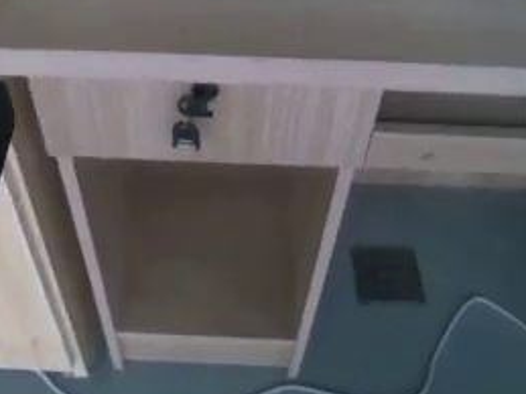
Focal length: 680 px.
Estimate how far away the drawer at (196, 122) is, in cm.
56.5
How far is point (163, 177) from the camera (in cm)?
107.9
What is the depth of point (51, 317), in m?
0.820
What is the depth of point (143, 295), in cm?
96.9
